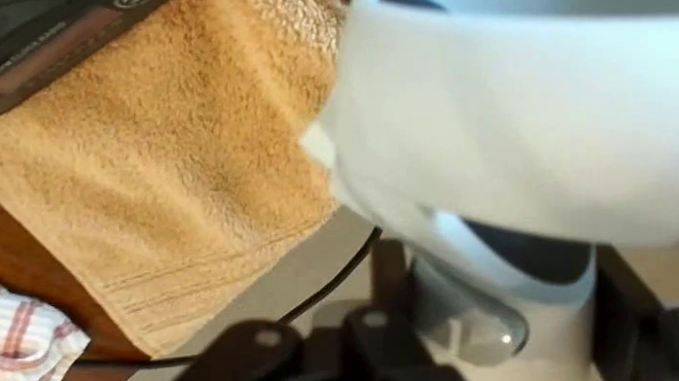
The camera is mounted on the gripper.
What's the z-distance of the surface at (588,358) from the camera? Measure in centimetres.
15.0
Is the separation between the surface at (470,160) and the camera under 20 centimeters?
yes
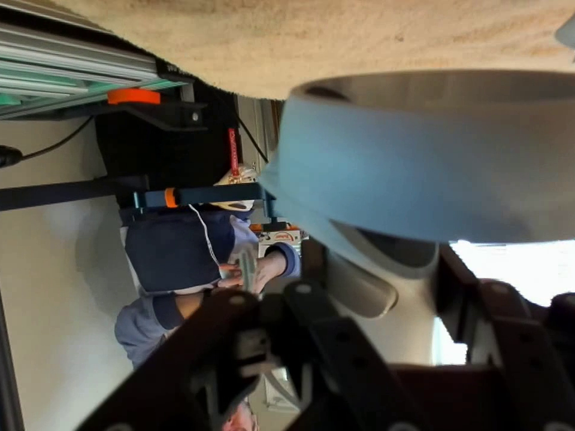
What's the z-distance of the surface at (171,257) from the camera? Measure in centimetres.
109.3
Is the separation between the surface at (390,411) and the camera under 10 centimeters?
yes
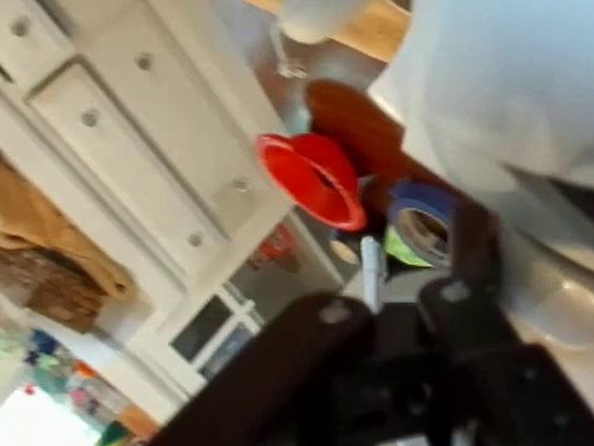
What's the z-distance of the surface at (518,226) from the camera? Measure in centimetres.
13.2
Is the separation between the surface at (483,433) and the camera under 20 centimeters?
yes
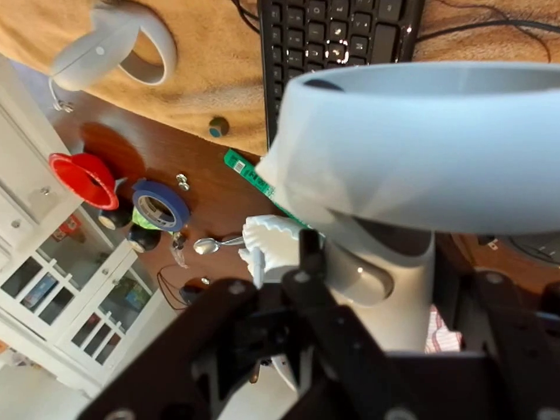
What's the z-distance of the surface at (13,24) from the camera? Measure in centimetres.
61.0
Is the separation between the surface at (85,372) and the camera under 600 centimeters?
yes
